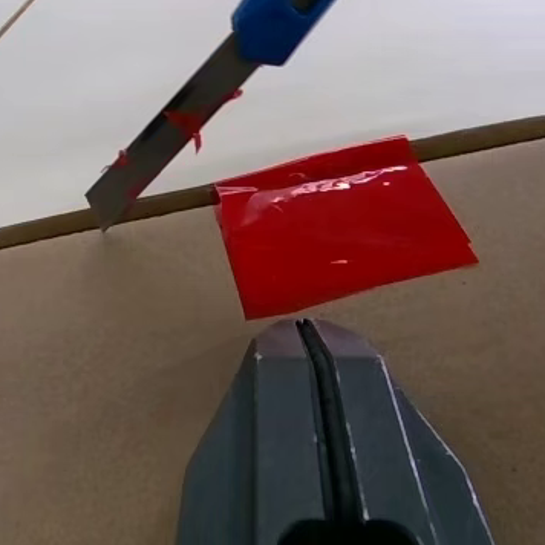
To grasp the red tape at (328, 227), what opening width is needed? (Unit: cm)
4.6
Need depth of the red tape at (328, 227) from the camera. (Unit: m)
0.123
